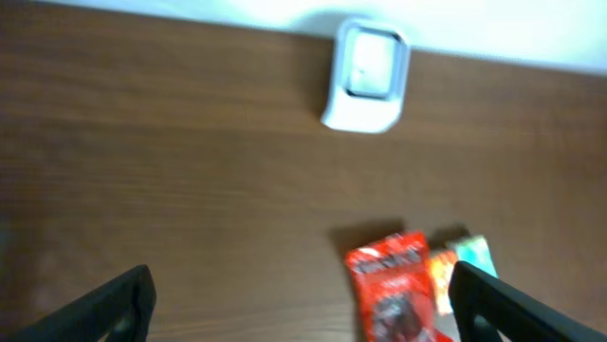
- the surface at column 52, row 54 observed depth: 38.1 centimetres
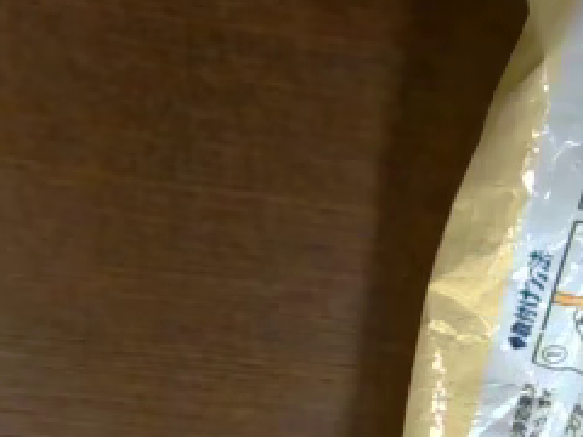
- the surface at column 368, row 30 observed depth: 14.2 centimetres
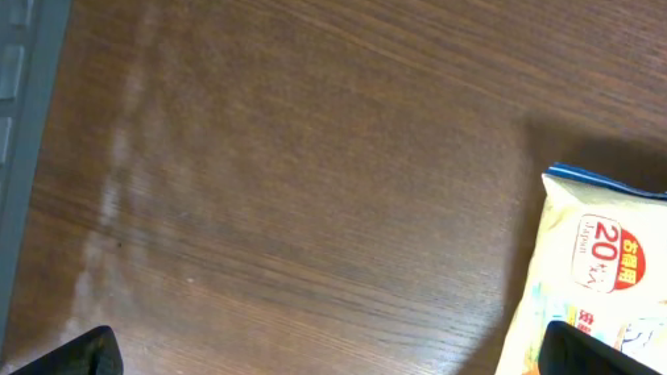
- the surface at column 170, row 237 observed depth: 27.6 centimetres
